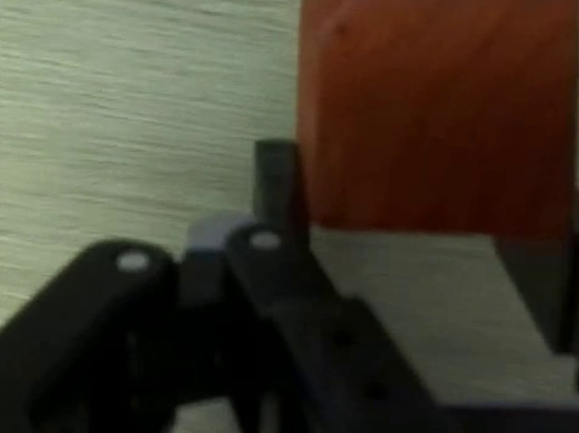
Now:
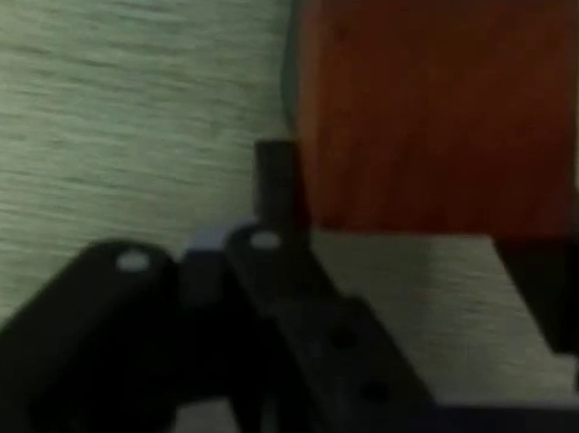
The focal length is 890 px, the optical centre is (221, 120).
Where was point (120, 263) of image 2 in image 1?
on the gripper
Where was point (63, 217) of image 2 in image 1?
[187, 128]
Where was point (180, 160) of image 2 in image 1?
[274, 86]
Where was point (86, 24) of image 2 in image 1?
out of view
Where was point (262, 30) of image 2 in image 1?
out of view
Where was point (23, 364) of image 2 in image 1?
on the gripper
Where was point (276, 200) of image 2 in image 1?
on the gripper
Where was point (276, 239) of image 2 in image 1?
on the gripper
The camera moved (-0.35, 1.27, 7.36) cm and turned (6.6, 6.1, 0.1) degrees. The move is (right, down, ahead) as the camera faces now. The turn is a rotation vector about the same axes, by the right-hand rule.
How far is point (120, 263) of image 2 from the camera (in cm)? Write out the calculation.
In image 1: it moves with the camera, so can't triangulate
Estimated depth ≈ 11.6 cm
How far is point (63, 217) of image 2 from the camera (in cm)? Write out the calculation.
In image 1: (187, 128)
Lens distortion: small
Without the rotation = (187, 128) rotated by (-6.6, -6.1, -0.1) degrees = (91, 232)
Shift in x = 91 - 63 = 28 px
Pixels from centre = 91 - 221 = -130 px
Depth = (focal length * move right - pixels from centre * move ahead) / shift = (890 * (-0.35) - (-130) * 7.36) / 28 = (-311.5 - (-956.8)) / 28 = 645.3 / 28 = 23.0 cm
